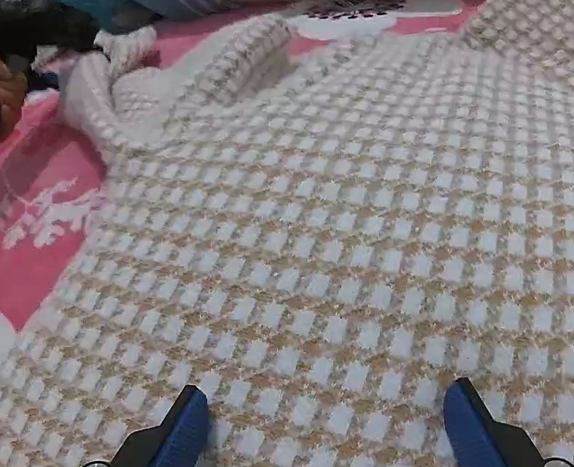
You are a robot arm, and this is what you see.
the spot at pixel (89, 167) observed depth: 26.9 cm
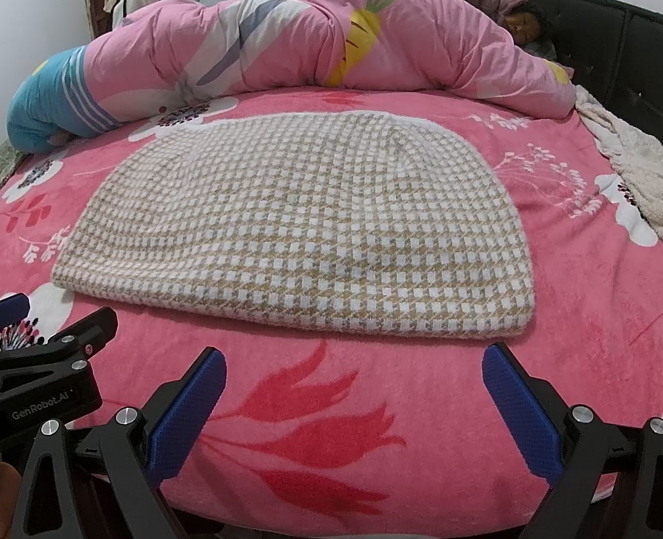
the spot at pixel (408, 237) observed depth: 23.9 cm
